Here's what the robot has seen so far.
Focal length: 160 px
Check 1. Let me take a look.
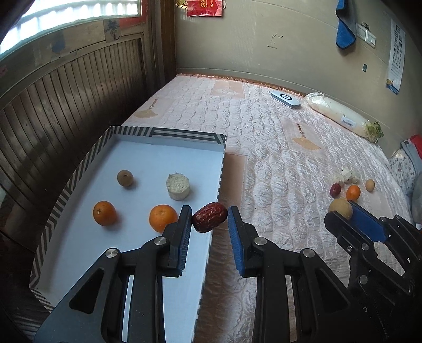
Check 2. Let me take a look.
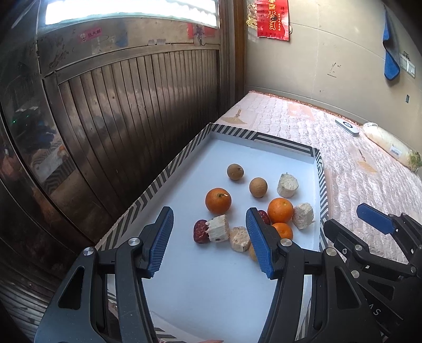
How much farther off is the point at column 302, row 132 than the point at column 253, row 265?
20.9 cm
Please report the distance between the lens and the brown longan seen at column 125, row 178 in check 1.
21.0 cm
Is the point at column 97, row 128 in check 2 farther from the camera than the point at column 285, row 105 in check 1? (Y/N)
N
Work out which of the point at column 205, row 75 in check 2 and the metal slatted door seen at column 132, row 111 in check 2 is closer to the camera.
the metal slatted door seen at column 132, row 111 in check 2
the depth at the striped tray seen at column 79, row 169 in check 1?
19.9 cm
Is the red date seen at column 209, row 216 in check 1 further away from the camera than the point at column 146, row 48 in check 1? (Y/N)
N
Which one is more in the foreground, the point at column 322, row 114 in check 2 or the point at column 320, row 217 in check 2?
the point at column 320, row 217 in check 2
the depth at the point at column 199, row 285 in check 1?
14.6 cm
